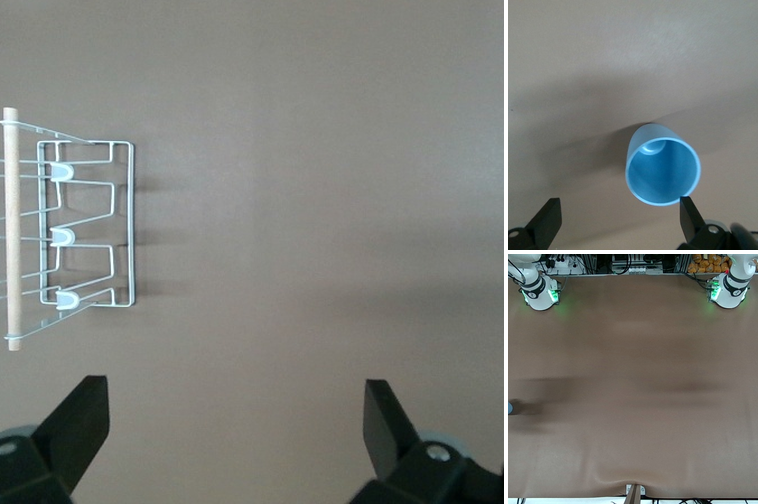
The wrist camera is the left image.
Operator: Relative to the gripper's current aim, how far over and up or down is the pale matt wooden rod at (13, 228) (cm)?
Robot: 25 to the left, 5 up
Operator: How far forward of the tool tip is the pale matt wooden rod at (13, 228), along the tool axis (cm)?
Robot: 28
